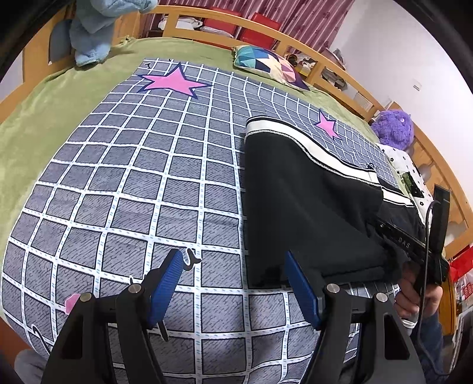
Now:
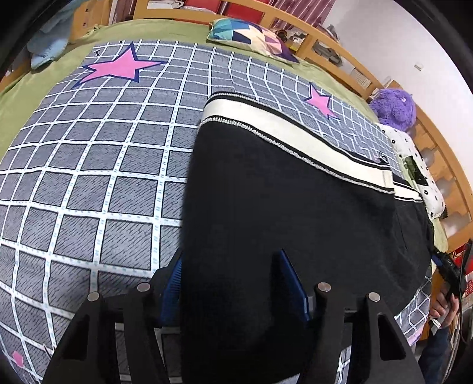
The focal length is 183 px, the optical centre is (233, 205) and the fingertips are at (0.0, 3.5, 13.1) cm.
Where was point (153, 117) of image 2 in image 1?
[218, 128]
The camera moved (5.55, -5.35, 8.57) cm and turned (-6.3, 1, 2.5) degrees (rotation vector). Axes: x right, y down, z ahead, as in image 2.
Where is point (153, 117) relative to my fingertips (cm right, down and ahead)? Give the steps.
Same point in image 1: (218, 128)
Lens distortion: too large to triangulate
Estimated depth ≈ 17.4 cm
Right of the camera ≈ -9.0 cm
Down from the camera ≈ -10.0 cm
Offset = (right, down, depth) − fingertips = (-9.0, -10.0, 17.4) − (0.0, 3.5, 13.1) = (-9.0, -13.5, 4.3) cm
Would closing now pinch that exact spot? no
